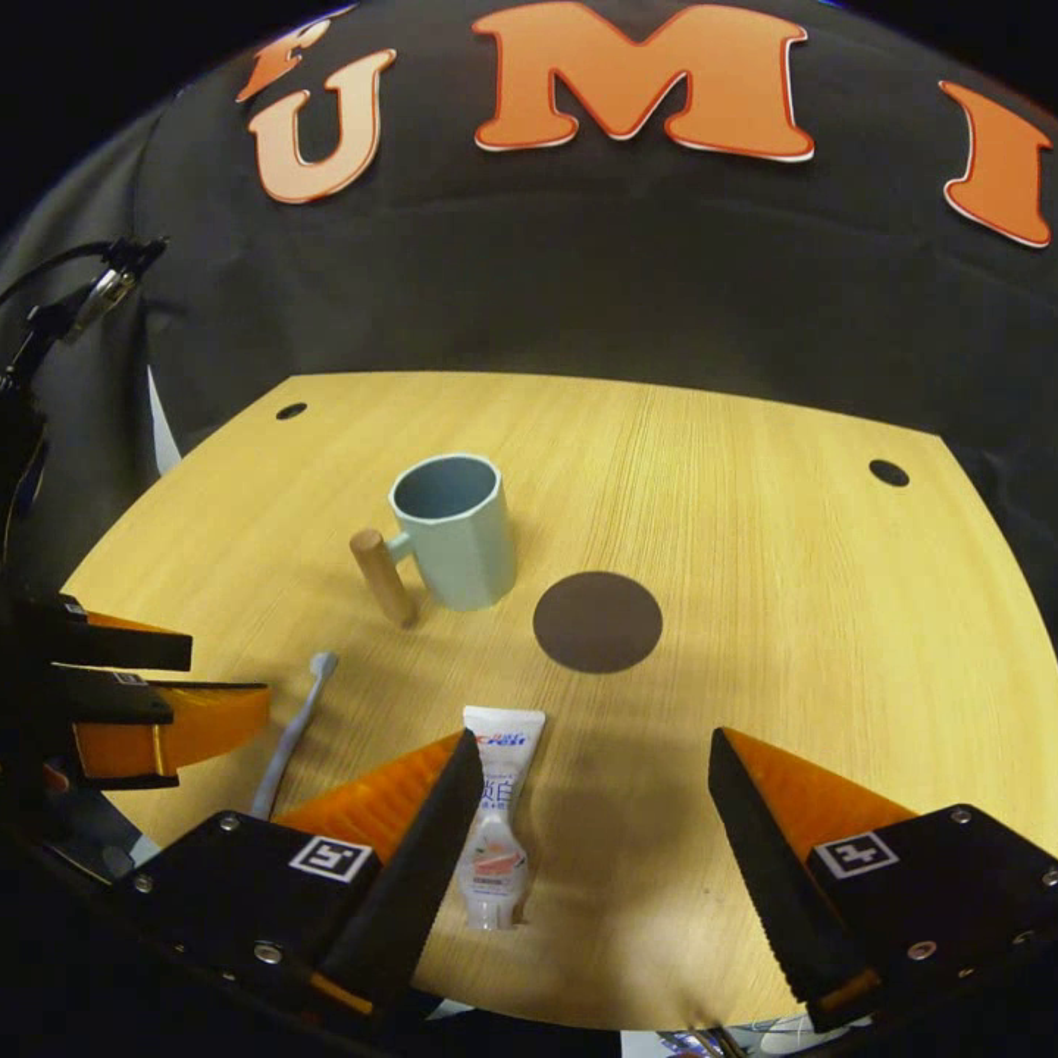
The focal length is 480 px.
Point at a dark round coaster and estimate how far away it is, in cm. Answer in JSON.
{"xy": [597, 622], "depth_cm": 31.3}
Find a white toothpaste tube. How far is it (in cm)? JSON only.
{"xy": [498, 811], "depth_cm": 21.1}
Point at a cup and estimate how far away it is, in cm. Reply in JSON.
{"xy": [453, 529], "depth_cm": 26.0}
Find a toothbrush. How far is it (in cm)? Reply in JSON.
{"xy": [291, 732], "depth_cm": 25.1}
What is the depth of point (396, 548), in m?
0.269
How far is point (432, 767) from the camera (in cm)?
12.3
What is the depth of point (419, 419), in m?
0.519
